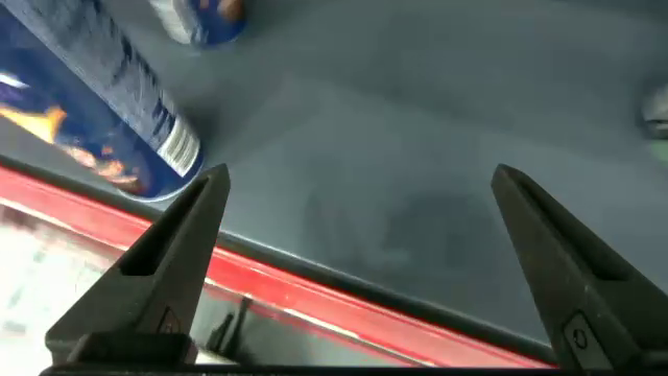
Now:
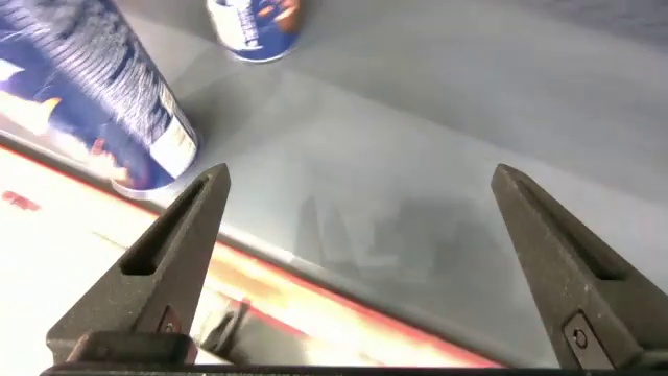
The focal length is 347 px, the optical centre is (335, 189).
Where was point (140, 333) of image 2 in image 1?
on the gripper
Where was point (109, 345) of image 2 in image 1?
on the gripper
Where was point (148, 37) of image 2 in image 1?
hidden
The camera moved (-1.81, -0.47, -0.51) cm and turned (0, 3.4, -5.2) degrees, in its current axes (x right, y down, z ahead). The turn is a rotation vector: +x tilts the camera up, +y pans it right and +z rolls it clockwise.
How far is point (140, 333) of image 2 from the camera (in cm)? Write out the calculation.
Same point in image 1: it moves with the camera, so can't triangulate
Depth ≈ 6.6 cm
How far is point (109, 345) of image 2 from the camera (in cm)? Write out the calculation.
Same point in image 1: it moves with the camera, so can't triangulate
Depth ≈ 6.4 cm
